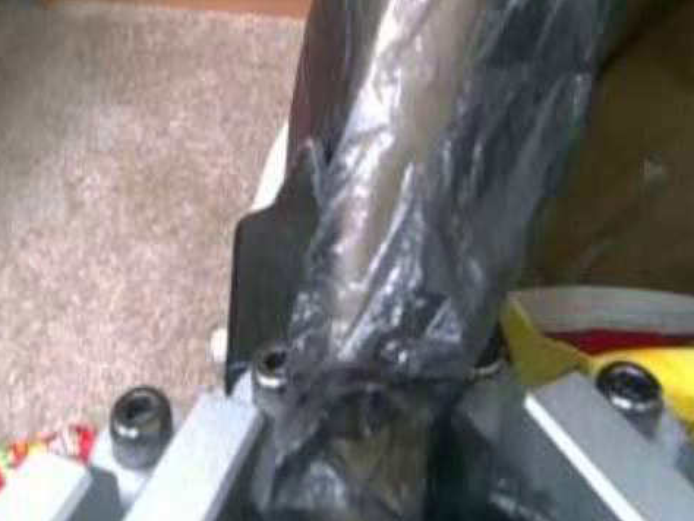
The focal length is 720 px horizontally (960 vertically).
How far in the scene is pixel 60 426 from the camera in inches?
20.00

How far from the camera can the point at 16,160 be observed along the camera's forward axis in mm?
644

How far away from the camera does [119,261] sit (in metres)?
0.58

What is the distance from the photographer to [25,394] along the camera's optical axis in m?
0.52

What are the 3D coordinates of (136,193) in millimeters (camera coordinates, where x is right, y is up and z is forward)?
(-182, 43, 611)

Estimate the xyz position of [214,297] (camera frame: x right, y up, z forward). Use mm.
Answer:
(-101, -21, 549)

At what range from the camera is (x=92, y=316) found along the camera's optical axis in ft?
1.81

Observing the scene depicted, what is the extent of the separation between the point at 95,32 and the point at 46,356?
0.30m

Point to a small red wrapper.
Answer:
(38, 450)

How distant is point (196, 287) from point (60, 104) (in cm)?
23.9

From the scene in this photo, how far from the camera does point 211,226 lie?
1.921ft

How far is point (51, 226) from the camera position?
60.1 centimetres

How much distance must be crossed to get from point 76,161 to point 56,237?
67 millimetres

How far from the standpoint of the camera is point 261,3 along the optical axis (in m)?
0.70
